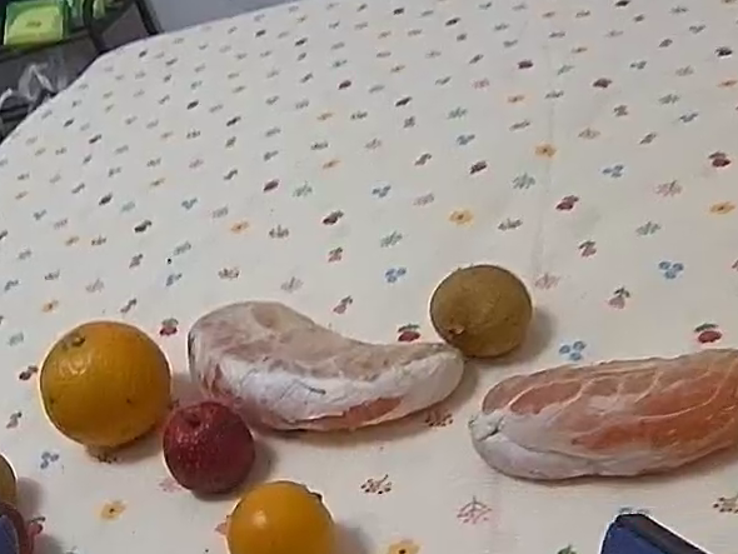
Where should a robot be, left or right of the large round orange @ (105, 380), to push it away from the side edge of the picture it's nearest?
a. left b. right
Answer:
a
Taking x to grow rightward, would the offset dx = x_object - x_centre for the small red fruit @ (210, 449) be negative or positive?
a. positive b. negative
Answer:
b
